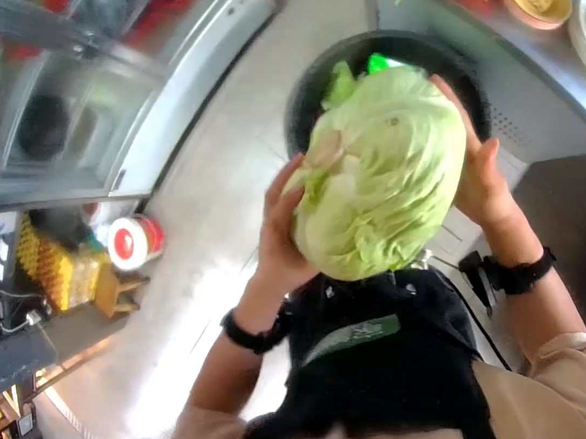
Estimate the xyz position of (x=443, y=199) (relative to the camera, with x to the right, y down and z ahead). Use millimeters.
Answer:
(105, -14, 217)

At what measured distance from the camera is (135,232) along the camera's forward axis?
145.3 cm

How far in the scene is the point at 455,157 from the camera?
222 mm

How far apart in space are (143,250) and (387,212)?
1.416m

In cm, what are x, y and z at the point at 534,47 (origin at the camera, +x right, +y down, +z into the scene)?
(47.8, -37.3, 48.8)

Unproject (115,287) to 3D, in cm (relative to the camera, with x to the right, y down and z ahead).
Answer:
(-98.1, 34.7, 159.0)

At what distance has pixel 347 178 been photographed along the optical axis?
0.821 feet

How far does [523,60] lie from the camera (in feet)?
1.711

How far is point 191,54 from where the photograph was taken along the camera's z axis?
1215 mm

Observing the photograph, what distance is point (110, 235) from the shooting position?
1.492 metres

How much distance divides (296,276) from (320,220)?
0.112 m

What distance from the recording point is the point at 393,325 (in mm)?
377

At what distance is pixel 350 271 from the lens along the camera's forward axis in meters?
0.258

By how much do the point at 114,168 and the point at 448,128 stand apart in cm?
136.9

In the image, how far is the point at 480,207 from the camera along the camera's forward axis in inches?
10.93
